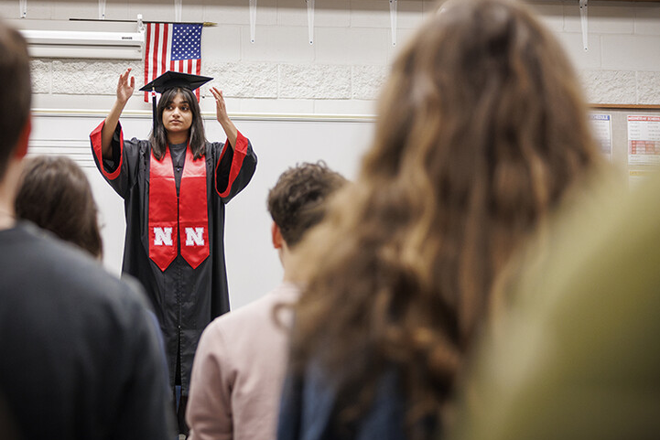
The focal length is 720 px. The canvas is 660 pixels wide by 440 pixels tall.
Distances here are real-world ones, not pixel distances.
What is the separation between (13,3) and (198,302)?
2107 mm

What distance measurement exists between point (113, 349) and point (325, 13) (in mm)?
3681

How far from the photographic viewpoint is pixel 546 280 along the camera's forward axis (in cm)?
39

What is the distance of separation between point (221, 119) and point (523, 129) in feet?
8.59

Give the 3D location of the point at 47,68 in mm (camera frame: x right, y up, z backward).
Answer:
(-1558, 837, -3911)

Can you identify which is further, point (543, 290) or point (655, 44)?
point (655, 44)

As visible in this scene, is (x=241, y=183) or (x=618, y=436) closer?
(x=618, y=436)

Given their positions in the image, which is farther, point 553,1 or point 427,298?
point 553,1

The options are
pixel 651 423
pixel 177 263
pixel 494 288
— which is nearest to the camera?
pixel 651 423

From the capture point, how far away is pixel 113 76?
3953 mm

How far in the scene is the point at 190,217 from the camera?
127 inches

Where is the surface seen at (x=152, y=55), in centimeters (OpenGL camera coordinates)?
(-98, 91, -394)

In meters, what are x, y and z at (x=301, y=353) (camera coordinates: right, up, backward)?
(-0.02, -0.11, -0.58)

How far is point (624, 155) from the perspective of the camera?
14.0 feet

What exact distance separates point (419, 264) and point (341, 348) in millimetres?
86

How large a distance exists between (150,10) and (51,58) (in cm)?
61

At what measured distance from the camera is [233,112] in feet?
13.3

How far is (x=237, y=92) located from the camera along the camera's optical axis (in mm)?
4062

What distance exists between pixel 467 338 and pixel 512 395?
170 millimetres

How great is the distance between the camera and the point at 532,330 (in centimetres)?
37

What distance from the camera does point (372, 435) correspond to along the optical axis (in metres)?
0.54

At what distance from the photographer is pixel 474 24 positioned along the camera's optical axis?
61 centimetres

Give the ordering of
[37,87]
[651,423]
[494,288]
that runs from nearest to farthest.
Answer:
[651,423] → [494,288] → [37,87]
